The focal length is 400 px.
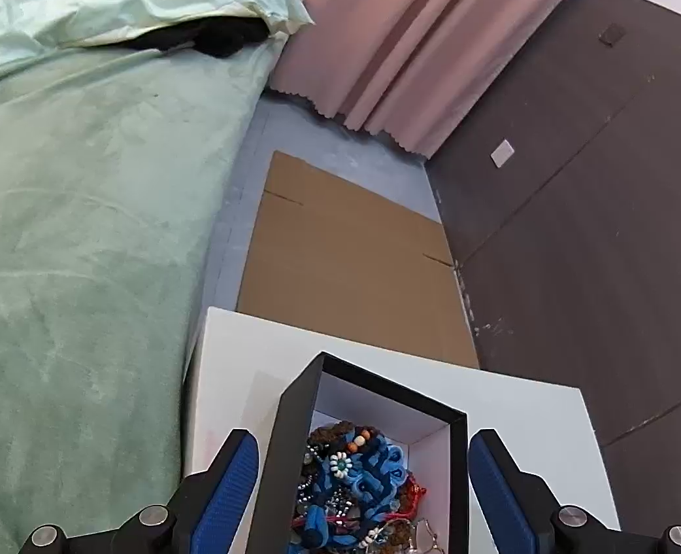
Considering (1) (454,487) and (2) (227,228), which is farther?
(2) (227,228)

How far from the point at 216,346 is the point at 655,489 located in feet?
2.58

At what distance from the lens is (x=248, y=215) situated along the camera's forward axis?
40.04 inches

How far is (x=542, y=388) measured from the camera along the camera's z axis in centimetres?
39.0

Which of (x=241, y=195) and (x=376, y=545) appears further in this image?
(x=241, y=195)

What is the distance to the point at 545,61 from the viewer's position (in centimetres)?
120.3

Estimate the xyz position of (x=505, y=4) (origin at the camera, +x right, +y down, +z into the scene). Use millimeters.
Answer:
(581, -1037, 1156)

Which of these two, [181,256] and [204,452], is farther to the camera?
[181,256]

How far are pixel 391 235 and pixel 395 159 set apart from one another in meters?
0.54

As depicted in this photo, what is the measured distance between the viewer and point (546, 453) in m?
0.33

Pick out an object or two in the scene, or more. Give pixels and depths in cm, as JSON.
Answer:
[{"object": "black box", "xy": [266, 504], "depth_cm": 17.2}, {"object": "dark wall", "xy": [652, 203], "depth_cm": 71.3}]

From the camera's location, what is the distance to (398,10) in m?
1.19

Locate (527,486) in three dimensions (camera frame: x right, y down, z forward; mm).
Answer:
(43, 47, 76)

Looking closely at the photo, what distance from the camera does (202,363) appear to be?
232 mm

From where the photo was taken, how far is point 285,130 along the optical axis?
4.585 ft

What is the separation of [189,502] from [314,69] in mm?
1565

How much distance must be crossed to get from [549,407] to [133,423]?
0.39m

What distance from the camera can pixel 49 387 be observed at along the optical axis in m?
0.17
